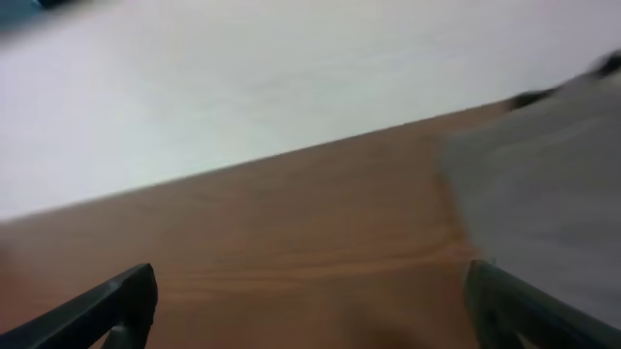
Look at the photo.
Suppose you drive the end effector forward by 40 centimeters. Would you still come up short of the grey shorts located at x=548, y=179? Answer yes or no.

no

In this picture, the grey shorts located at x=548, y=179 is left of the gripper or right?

Right.

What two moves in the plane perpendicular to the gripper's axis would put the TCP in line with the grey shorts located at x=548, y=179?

Right by 24.0 centimeters, then down by 6.4 centimeters.

